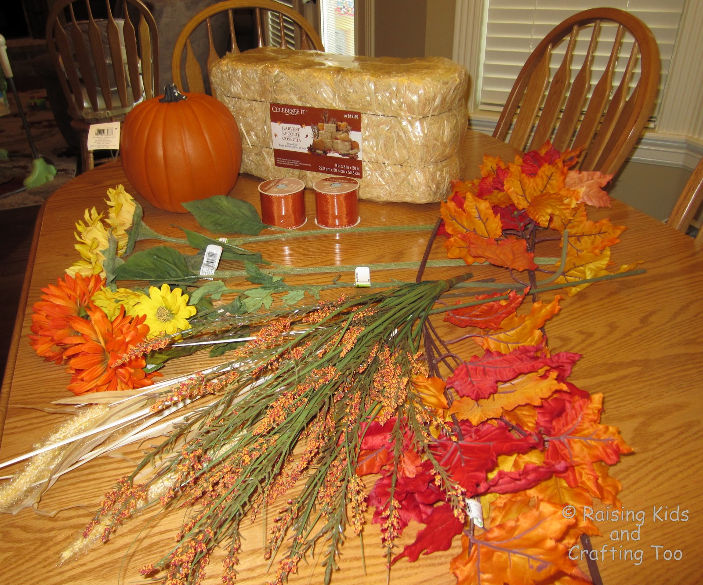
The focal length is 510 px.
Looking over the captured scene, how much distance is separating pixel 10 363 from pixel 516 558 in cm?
67

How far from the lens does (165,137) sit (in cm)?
98

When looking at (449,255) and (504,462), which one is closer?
(504,462)

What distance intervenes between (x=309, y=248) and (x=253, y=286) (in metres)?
0.15

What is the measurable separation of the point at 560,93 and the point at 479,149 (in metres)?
0.25

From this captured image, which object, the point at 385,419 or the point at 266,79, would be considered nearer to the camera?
the point at 385,419

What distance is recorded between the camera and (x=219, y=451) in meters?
0.46

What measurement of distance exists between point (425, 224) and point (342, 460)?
64 centimetres

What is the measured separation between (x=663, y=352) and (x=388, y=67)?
0.68m

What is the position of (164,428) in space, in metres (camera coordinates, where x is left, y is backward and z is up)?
(0.21, -0.56, -0.15)

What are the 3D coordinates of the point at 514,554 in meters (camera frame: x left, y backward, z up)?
(-0.13, -0.39, -0.20)

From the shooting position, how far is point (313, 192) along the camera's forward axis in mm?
1158

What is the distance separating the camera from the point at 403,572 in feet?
1.49

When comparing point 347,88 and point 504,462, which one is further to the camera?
point 347,88

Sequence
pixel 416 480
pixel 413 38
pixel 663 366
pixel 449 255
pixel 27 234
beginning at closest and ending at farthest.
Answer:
pixel 416 480 < pixel 663 366 < pixel 449 255 < pixel 413 38 < pixel 27 234

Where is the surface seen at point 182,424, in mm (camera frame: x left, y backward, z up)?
(171, -521, -133)

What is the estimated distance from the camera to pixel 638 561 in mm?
457

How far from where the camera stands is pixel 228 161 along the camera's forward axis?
1057 millimetres

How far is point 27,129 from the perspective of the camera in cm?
326

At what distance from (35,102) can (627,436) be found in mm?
5553

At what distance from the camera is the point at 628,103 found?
1135 mm

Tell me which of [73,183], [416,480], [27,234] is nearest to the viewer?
[416,480]

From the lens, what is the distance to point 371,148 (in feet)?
3.34
